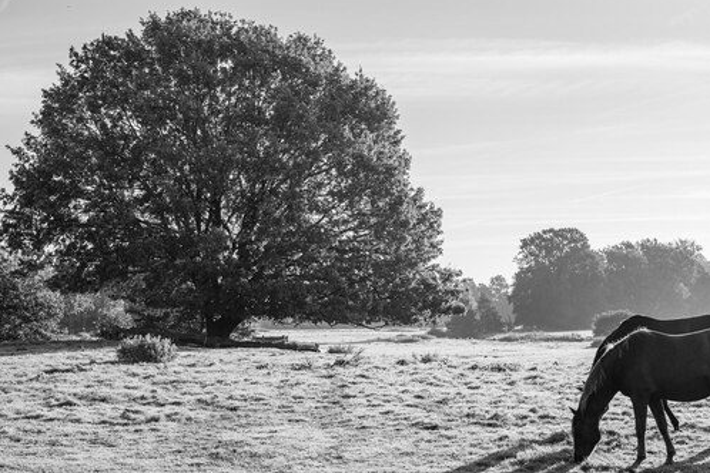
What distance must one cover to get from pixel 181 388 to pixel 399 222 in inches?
652

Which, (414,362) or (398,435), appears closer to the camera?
(398,435)

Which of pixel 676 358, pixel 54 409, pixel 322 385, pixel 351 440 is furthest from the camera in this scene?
pixel 322 385

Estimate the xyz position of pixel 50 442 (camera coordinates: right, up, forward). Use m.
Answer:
(-6.34, -4.29, 15.04)

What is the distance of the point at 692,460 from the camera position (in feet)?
42.0

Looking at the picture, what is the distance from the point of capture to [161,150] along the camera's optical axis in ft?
105

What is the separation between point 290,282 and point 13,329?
30.5m

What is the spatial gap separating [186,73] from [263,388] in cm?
1806

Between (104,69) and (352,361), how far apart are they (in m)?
19.0

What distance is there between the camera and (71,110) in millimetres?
34608

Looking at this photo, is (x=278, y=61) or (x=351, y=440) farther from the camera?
(x=278, y=61)

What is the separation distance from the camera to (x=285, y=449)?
46.8ft

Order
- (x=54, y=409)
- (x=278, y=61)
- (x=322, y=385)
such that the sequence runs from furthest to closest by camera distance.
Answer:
(x=278, y=61) → (x=322, y=385) → (x=54, y=409)

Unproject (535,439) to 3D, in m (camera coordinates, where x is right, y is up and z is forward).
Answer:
(3.65, -4.11, 14.79)

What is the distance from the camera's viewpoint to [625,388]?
1307cm

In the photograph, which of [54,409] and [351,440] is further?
[54,409]

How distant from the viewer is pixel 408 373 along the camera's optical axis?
84.1ft

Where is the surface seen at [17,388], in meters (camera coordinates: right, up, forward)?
(-9.61, -4.33, 20.57)

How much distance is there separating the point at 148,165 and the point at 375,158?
10.7 meters

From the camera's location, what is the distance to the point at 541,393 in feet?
68.0

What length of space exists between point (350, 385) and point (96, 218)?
1675 cm

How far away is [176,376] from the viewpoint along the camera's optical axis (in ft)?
75.2

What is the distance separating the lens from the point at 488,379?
24177 mm
